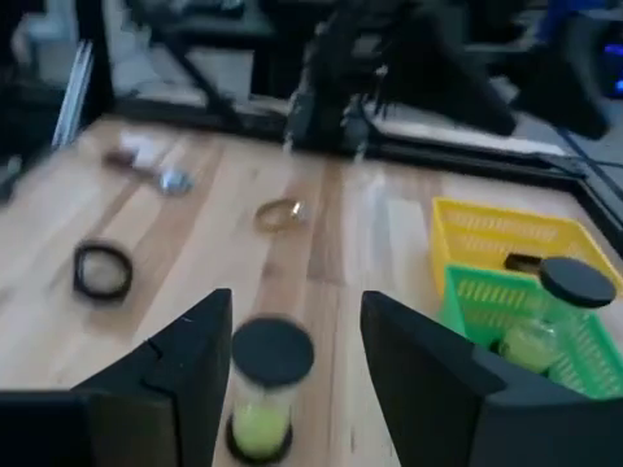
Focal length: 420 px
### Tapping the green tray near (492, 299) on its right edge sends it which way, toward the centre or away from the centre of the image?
toward the centre

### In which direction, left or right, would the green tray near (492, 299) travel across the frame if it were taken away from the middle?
right

